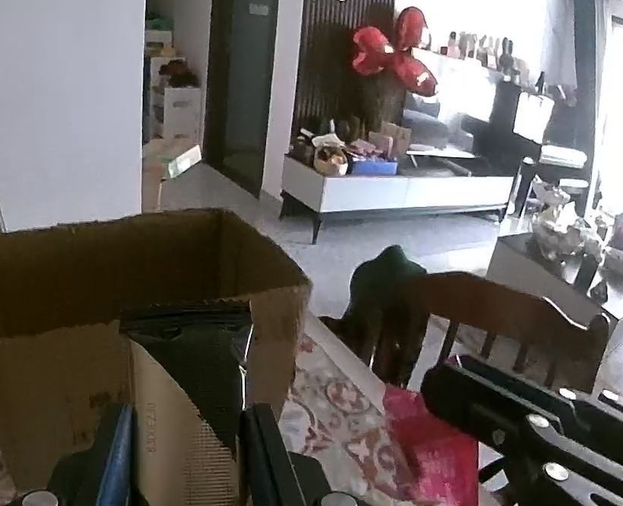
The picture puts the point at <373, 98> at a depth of 272.1cm.
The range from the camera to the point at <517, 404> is 14.1cm.
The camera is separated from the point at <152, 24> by 373.3cm.
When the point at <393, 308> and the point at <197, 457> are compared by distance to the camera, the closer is the point at <197, 457>.
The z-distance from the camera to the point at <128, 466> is 9.4cm.
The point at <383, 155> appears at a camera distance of 267.7cm.
